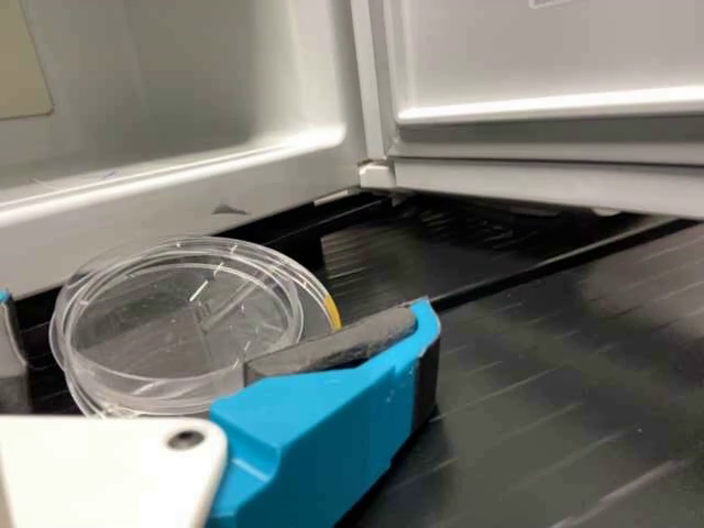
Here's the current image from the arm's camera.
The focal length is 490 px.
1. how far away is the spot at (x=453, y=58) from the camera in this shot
It's 25 centimetres away.
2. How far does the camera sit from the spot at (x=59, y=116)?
It's roughly 43 centimetres from the lens.
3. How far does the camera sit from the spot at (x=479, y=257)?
It's about 28 centimetres away.
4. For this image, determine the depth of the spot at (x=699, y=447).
13 centimetres, roughly.
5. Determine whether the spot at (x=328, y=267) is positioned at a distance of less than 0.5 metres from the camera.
Yes
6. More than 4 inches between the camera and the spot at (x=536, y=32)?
Yes
